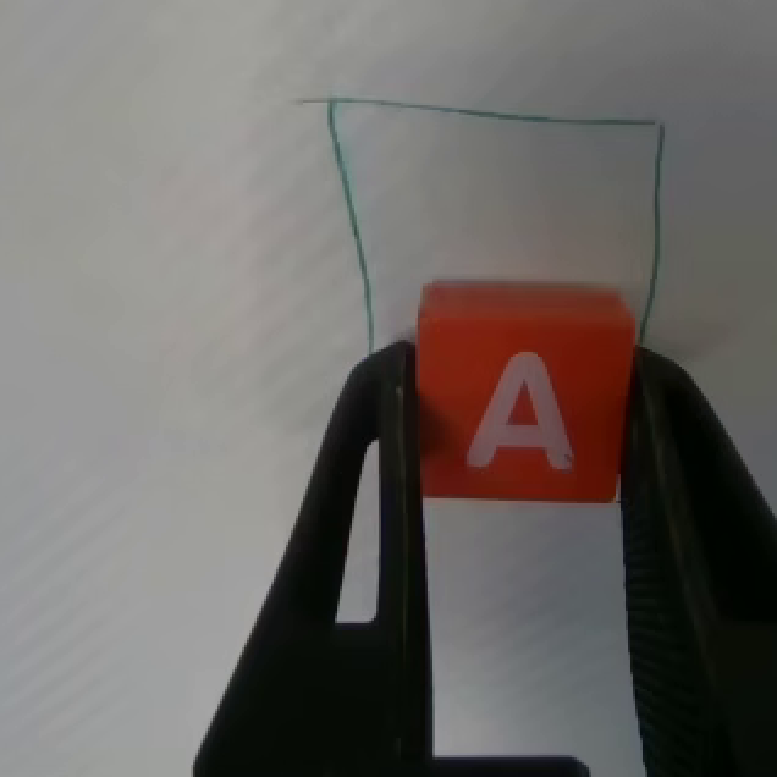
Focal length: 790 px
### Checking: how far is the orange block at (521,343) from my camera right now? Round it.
Somewhere near 0.11 meters.

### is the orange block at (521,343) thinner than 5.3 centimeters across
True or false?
True.

